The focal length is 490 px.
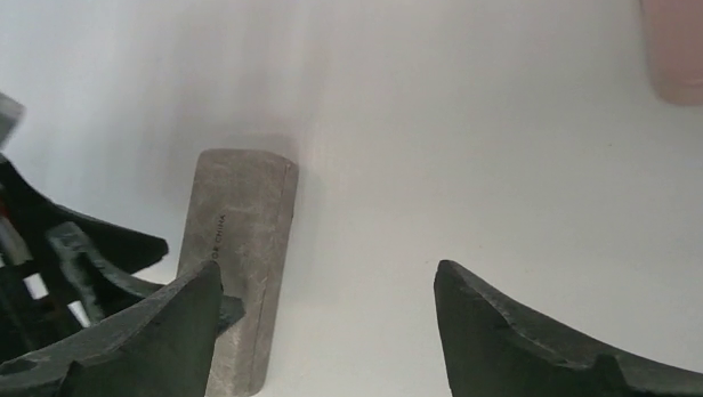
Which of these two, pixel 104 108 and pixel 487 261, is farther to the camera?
pixel 104 108

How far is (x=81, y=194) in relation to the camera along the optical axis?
0.448 meters

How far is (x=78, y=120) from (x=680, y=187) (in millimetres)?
494

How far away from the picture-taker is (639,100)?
25.2 cm

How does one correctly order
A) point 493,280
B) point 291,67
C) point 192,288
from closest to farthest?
1. point 192,288
2. point 493,280
3. point 291,67

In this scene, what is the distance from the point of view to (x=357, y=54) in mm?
337

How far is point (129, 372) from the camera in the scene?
7.9 centimetres

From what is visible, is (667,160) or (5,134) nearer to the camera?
(5,134)

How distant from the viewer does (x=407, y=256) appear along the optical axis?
29.1 centimetres

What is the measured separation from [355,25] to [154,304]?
282 millimetres

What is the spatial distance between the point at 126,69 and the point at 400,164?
301mm

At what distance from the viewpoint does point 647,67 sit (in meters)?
0.253

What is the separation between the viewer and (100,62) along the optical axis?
476mm

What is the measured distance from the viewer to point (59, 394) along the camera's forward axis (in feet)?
0.192

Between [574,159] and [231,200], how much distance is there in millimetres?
205

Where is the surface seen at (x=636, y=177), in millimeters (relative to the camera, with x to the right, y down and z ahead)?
(140, -10, 246)

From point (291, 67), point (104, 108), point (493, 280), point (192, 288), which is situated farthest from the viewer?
point (104, 108)

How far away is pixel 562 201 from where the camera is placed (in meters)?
0.259

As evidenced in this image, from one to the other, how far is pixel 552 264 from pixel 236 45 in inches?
11.27

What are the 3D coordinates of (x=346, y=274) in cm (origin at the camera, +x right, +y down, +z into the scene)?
(-0.4, 4.8, 30.7)

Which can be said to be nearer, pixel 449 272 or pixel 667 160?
pixel 449 272

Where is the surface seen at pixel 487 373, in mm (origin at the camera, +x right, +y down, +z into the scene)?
(28, 36, 100)

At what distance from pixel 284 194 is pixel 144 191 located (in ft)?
0.517
